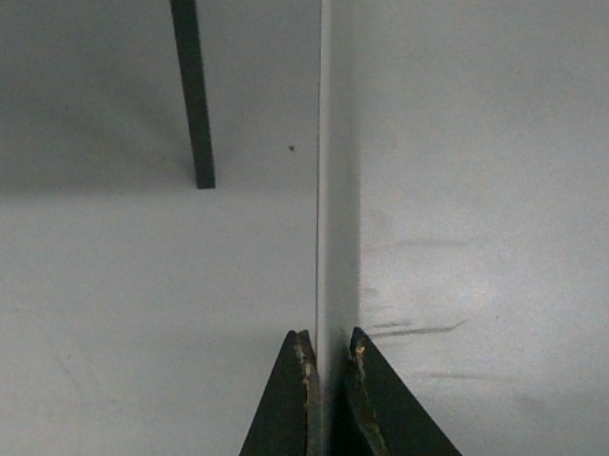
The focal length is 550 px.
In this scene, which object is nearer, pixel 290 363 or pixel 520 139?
pixel 290 363

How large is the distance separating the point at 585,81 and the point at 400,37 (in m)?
0.043

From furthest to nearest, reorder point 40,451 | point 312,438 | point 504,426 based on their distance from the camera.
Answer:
point 40,451 > point 504,426 > point 312,438

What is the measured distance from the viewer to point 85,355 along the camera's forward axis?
91.4cm

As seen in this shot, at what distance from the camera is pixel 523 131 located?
0.413 feet

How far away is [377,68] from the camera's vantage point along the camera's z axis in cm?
12.7

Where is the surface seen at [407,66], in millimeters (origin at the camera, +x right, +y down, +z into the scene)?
(23, -37, 127)

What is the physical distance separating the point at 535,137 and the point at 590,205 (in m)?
0.019

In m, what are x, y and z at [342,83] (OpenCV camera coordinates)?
(0.006, -0.023, 0.091)

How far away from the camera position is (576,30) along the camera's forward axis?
135mm

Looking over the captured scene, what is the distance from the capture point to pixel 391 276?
11.2 cm

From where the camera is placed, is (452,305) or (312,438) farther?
(452,305)

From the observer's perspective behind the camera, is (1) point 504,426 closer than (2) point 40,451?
Yes

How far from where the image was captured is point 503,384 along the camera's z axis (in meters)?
0.104

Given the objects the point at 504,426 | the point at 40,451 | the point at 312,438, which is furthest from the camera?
the point at 40,451

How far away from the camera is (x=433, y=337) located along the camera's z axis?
0.107 m

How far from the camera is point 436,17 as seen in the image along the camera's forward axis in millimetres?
131

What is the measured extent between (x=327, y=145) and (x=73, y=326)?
37.53 inches

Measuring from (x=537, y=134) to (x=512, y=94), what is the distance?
0.42 inches

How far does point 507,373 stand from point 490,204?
0.114 ft

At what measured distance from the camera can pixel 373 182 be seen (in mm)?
119

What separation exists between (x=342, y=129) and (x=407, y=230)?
0.033 metres

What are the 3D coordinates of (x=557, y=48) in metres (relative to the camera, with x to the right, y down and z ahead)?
(0.059, -0.042, 0.133)
